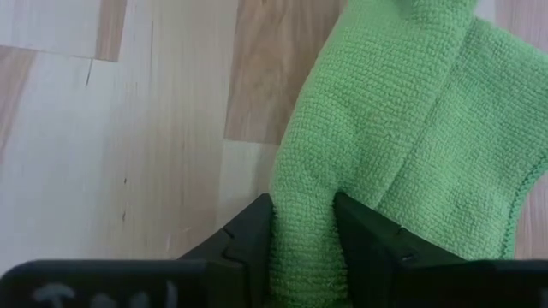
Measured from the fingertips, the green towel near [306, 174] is two centimetres away.
